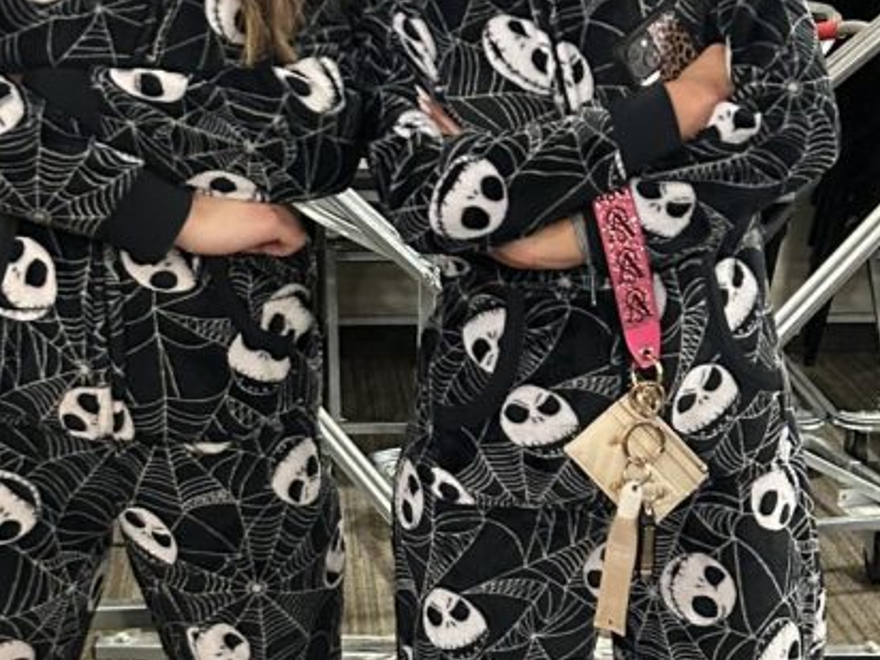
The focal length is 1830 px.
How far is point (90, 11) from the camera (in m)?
1.454
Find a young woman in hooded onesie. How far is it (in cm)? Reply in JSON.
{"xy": [103, 355], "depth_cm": 147.7}
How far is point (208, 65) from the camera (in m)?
1.476
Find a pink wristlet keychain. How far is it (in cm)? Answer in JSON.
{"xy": [633, 417], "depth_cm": 150.4}
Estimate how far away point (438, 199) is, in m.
1.470
